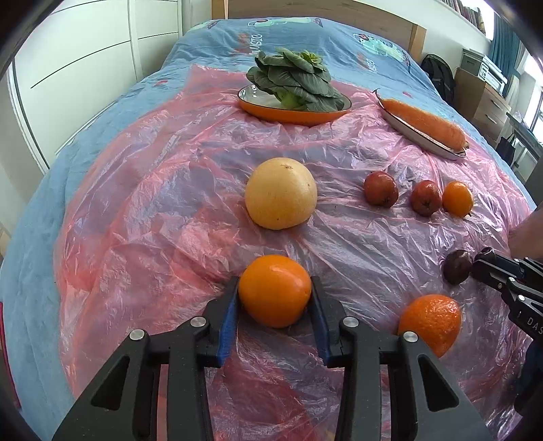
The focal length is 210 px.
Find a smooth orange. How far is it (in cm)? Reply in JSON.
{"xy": [275, 292], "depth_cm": 9.3}
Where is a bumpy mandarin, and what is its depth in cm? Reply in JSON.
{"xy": [430, 324], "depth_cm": 8.0}
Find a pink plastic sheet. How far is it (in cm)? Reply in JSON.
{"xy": [153, 210], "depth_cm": 12.4}
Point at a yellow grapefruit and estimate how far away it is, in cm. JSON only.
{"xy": [281, 193], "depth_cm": 12.8}
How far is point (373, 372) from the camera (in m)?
0.048
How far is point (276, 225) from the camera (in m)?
0.137
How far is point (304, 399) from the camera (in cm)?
7.9
